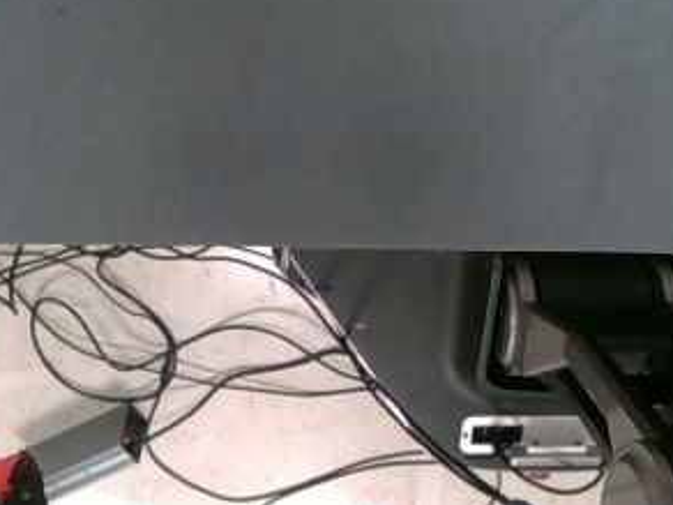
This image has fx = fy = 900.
Tell me how far it is between point (512, 171) and the floor at (259, 487). [mm]
About 1280 mm.
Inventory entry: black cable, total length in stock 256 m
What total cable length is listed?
The listed total length is 256 m.
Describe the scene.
A large plain grey surface fills the upper part of the view. Below it, black cables lie tangled across a pale floor, with a grey metal box at the lower left. On the right are a dark grey panel with a white-framed socket and part of a grey mechanical structure.
what is distance of point (93, 503) to the camera
[mm]
About 1446 mm.
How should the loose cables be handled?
Ease them free gently without tugging, since they are tangled and some may be plugged in.
Give me the depth of point (542, 425). [mm]
About 996 mm.
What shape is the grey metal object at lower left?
It is a long rectangular box.
Which is further off, point (498, 446) or the floor at (259, 487)?
The floor at (259, 487).
